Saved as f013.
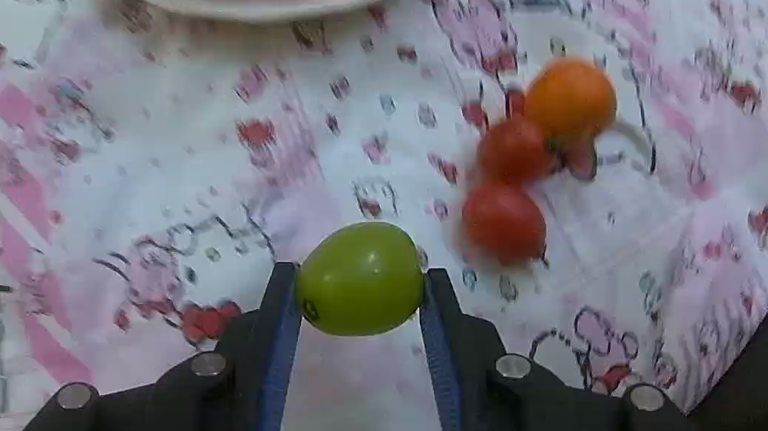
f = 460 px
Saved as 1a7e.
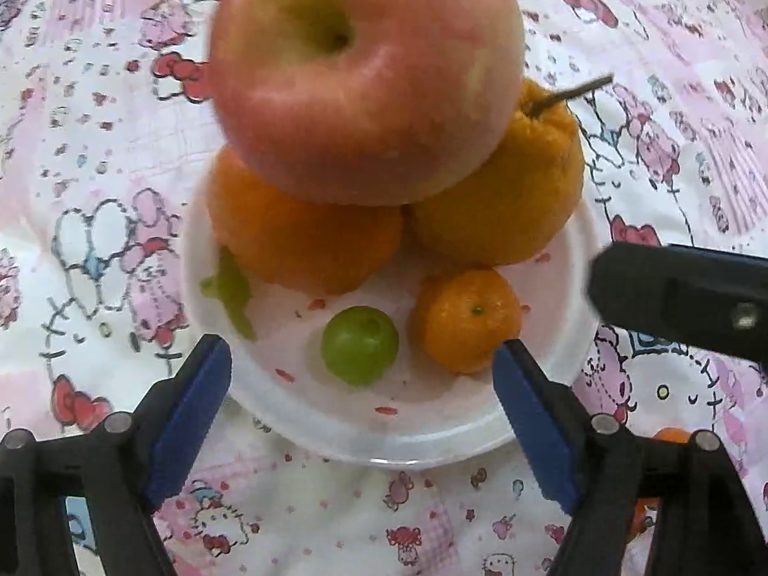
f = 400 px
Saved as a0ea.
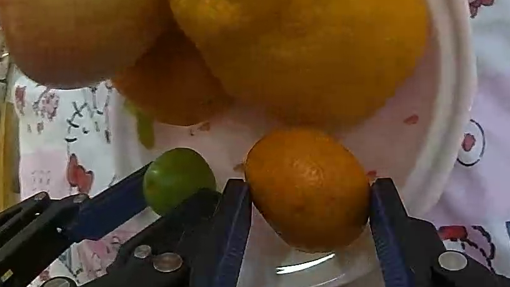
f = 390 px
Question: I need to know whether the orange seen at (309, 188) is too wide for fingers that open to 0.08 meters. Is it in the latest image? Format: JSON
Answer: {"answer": false}

